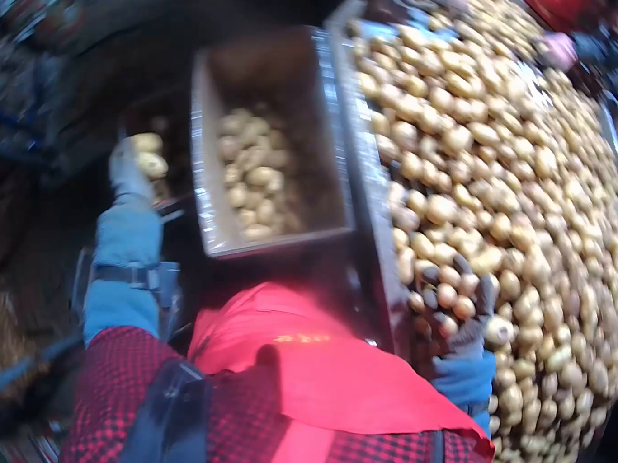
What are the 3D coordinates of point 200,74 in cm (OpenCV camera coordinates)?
(-21.0, -29.2, 43.4)

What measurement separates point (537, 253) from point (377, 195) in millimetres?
305

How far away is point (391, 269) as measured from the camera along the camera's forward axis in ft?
1.360

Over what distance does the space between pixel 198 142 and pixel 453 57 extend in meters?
0.511

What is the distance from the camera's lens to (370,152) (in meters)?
0.419

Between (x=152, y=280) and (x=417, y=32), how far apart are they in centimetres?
69.2

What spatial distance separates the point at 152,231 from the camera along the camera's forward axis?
356 millimetres

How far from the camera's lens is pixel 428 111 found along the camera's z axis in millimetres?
413

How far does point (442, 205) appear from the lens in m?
0.439

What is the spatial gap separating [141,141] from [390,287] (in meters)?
0.478

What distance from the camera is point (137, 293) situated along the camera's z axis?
0.314 meters

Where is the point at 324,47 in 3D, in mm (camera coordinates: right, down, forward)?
(23, -340, 434)

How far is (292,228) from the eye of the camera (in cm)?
61.9

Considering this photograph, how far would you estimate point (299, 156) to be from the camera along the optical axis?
2.159 ft

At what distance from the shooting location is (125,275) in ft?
1.004

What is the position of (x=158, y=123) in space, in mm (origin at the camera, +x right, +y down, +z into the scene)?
(-387, -272, 597)

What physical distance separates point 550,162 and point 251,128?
692 millimetres
